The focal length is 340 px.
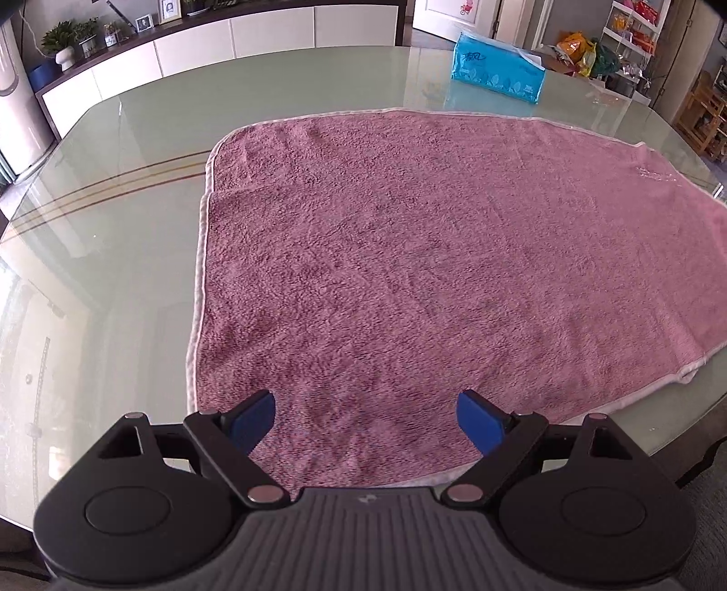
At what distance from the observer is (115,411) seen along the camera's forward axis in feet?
0.568

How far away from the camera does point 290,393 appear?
18.5 cm

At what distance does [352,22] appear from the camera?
3.698ft

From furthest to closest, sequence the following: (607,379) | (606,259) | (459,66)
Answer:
(459,66) → (606,259) → (607,379)

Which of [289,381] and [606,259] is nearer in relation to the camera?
[289,381]

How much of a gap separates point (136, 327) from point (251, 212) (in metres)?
0.125

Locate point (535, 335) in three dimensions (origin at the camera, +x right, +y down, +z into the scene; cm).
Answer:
(11.3, 1.2, 20.9)

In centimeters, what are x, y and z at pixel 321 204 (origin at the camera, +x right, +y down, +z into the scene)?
(-3.5, -8.7, 25.6)

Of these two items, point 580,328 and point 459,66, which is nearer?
point 580,328

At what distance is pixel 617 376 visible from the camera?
0.197 meters

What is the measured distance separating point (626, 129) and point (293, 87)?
0.594m

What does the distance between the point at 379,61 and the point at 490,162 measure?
1.009 feet

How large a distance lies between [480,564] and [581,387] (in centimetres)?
19.5

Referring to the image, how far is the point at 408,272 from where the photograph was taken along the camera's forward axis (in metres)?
0.227

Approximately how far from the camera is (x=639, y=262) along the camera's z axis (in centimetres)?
25.7

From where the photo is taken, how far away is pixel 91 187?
280mm

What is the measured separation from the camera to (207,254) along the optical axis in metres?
0.231

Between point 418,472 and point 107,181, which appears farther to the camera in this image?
point 107,181

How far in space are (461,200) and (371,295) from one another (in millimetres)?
123

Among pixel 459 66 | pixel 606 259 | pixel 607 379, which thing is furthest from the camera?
pixel 459 66

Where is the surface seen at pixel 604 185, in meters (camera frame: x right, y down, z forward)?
(0.283, -0.156, 0.312)

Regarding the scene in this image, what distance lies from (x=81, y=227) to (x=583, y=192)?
0.526m

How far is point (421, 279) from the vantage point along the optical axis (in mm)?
225
